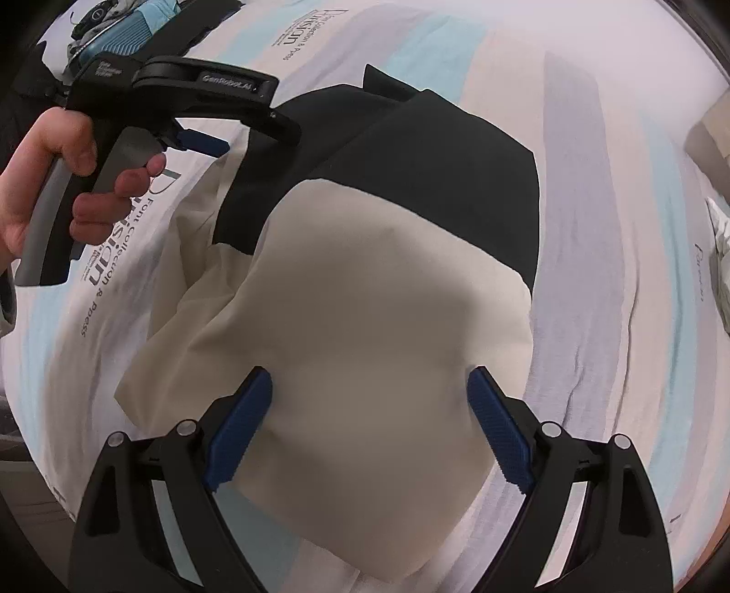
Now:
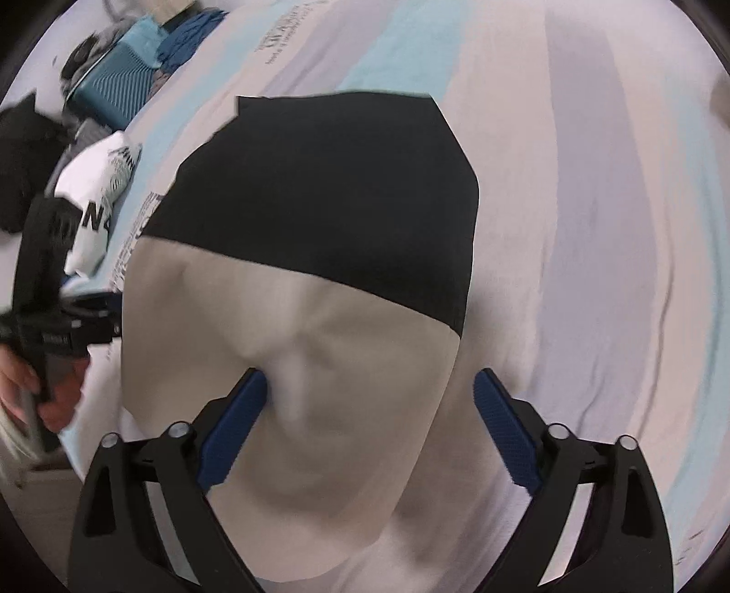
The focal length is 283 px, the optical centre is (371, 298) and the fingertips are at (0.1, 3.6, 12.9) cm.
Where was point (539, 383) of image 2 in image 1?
[532, 364]
